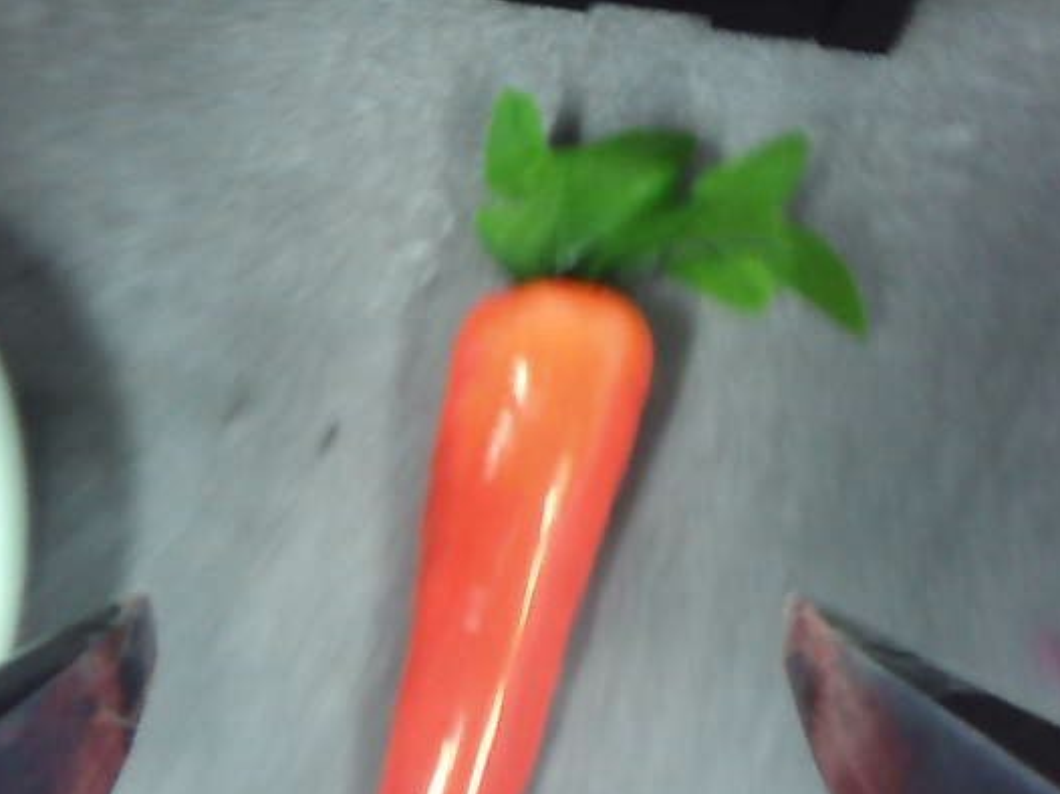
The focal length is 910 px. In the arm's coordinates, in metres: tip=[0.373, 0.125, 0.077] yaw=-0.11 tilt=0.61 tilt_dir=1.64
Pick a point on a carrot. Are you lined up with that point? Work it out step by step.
Carrot: at (551, 361)
Spot straight below the gripper: (498, 627)
Error right in the image ≈ 0.011 m
Error up in the image ≈ 0.048 m
Image right, in the arm's axes = (cos(yaw), sin(yaw)) = (cos(-0.11), sin(-0.11)) = (0.994, -0.110)
Image up, in the arm's axes = (-sin(yaw), cos(yaw)) = (0.110, 0.994)
Move = error right × image right + error up × image up = 0.011 × (0.994, -0.110) + 0.048 × (0.110, 0.994) = (0.016, 0.047) m
New position = tip + move = (0.373, 0.125) + (0.016, 0.047) = (0.389, 0.172) m
Length of the move = √(0.016² + 0.047²) = 0.050 m
Lined up (within 0.02 m)? 0.050 ≥ 0.02, so no
